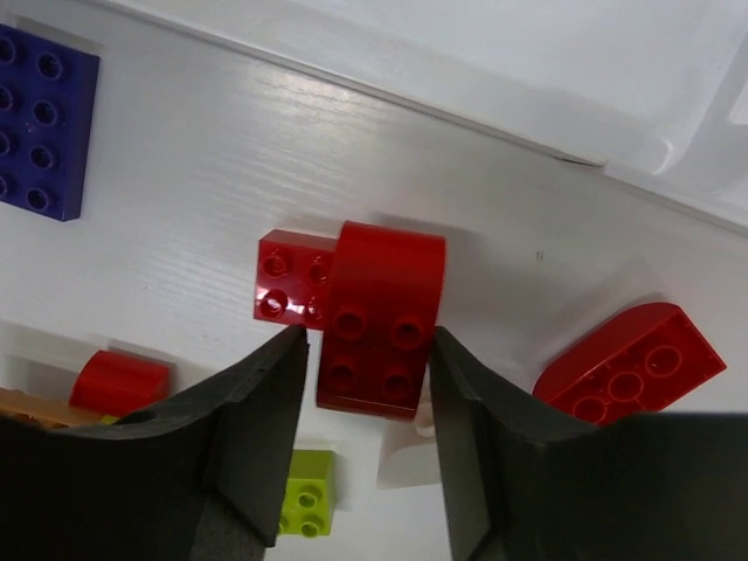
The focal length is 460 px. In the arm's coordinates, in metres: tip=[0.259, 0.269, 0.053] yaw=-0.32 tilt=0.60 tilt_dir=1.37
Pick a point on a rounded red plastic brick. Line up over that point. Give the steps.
Rounded red plastic brick: pixel (380, 306)
Spot straight below the gripper: (366, 336)
Offset right in the image ≈ 0.006 m
Offset up in the image ≈ 0.014 m
Image right, in the arm's axes = (cos(yaw), sin(yaw)) = (cos(-0.32), sin(-0.32)) = (0.949, -0.315)
Image up, in the arm's axes = (-sin(yaw), cos(yaw)) = (0.315, 0.949)
Move = offset right × image right + offset up × image up = 0.006 × (0.949, -0.315) + 0.014 × (0.315, 0.949) = (0.010, 0.011) m
New position = tip + move = (0.259, 0.269) + (0.010, 0.011) = (0.269, 0.280) m
Distance to move = √(0.010² + 0.011²) = 0.015 m
Already lined up (within 0.02 m)? 0.015 < 0.02, so yes
